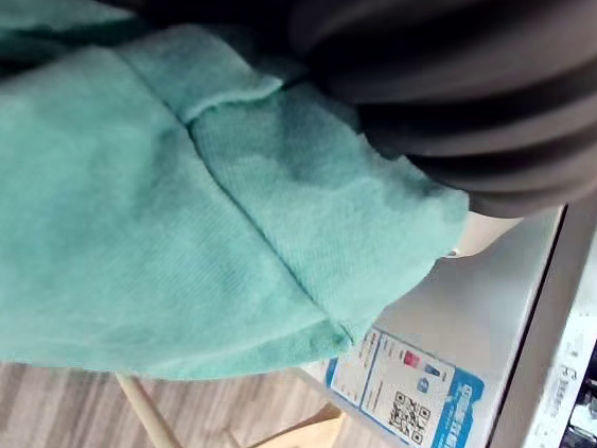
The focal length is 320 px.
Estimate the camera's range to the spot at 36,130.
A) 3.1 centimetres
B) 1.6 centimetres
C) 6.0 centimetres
C)
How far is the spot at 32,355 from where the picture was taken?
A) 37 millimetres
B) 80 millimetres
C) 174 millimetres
B)
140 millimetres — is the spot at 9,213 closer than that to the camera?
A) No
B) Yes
B)
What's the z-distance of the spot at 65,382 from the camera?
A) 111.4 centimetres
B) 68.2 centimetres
B)
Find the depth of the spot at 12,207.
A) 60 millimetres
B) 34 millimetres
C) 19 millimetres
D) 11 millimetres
A)
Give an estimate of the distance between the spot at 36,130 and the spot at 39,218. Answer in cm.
1.7 centimetres
